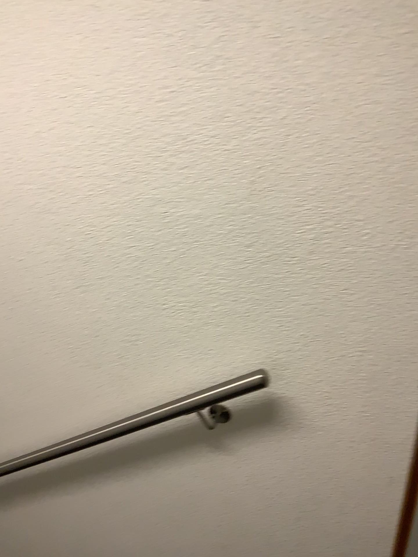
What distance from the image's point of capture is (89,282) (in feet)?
3.80

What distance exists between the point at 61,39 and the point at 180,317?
66 cm

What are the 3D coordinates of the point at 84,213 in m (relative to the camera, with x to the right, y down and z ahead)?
(-0.29, -0.14, 1.09)

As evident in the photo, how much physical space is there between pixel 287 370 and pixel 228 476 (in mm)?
388

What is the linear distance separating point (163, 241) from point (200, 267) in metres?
0.10

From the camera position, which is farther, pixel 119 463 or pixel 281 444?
pixel 119 463

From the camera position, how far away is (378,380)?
102 centimetres

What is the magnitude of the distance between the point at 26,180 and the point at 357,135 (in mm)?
747

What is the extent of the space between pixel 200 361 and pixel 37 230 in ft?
1.69

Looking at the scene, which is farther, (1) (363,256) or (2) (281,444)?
(2) (281,444)

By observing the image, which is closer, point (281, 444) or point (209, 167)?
point (209, 167)

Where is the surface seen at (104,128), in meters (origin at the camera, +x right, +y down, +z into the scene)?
(-0.22, -0.31, 1.00)

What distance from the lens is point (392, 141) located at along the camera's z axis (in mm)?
829

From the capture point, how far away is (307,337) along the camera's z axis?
40.3 inches

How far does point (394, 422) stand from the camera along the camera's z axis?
104cm

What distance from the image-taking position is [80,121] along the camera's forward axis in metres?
1.01

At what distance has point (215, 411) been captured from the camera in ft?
3.80

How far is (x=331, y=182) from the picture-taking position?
0.88m

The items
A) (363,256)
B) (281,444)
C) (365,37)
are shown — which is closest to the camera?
(365,37)

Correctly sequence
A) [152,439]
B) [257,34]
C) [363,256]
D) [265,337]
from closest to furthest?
[257,34]
[363,256]
[265,337]
[152,439]

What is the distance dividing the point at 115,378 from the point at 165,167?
59 cm

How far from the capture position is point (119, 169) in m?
1.02

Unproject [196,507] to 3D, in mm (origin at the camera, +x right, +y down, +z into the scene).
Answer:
(-35, 675, 1332)
